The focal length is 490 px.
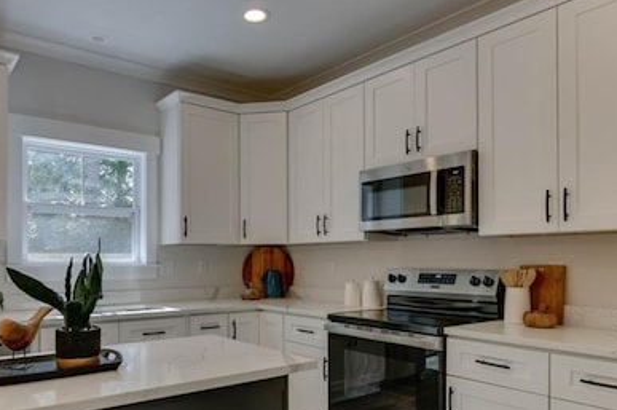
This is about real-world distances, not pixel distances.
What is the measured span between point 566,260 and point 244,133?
8.06 ft

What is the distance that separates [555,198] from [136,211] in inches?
113

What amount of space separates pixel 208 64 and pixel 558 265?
280 centimetres

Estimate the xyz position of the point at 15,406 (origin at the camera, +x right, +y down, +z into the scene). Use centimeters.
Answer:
(-69, 47, 104)

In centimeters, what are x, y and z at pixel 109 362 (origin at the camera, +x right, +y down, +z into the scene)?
(-62, 49, 143)

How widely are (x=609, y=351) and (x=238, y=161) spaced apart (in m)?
2.83

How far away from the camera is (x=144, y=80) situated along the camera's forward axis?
3903 millimetres

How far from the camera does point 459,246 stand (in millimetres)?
3246

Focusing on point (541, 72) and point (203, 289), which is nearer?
point (541, 72)

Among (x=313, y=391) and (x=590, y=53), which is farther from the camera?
(x=313, y=391)

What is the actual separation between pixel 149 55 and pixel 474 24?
7.28 feet

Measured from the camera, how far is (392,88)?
130 inches

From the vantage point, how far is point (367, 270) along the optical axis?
3748 millimetres

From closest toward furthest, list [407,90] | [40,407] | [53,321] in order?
[40,407] → [53,321] → [407,90]

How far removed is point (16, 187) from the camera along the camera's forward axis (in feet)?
10.5

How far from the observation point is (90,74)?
363 centimetres

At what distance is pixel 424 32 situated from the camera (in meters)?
3.55

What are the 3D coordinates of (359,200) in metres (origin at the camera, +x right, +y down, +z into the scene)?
(0.33, -0.02, 3.42)

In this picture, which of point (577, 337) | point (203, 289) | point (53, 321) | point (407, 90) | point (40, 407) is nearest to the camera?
point (40, 407)

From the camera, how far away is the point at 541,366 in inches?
86.6

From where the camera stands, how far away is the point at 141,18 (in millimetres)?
3116

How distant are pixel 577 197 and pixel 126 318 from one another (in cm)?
256

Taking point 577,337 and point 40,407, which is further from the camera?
point 577,337
